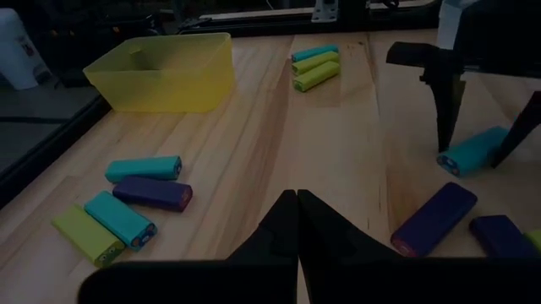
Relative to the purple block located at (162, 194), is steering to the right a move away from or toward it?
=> away from
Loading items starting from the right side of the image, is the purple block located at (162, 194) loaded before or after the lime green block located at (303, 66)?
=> after
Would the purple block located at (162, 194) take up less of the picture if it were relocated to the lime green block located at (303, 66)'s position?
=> yes
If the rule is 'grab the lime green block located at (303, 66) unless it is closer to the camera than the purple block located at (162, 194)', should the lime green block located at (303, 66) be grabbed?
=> yes
